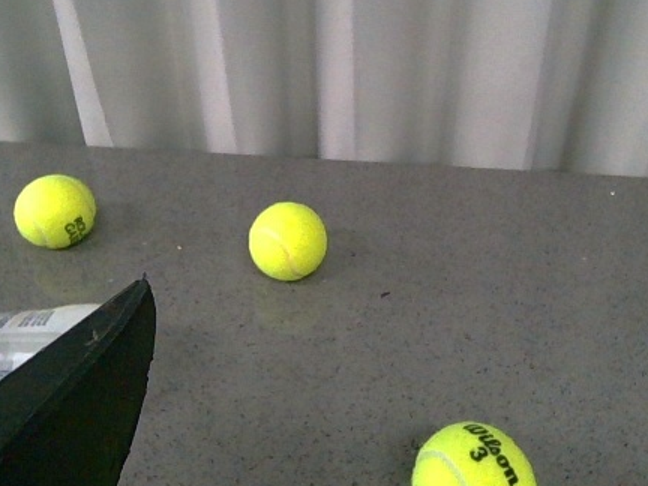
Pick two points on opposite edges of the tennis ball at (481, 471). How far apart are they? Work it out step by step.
True span ≈ 6.3 cm
Edge pixels: (414, 471), (531, 471)
Span in the image = 531 − 414 = 117 px
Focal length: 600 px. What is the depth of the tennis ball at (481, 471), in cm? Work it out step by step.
Distance from the camera = focal length × true span ÷ span in the image = 600 × 6.3 ÷ 117 = 32.3 cm
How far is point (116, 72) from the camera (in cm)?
70.1
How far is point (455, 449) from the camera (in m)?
0.324
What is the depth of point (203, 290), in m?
0.523
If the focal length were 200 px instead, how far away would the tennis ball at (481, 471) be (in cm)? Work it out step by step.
Distance from the camera = focal length × true span ÷ span in the image = 200 × 6.3 ÷ 117 = 10.8 cm
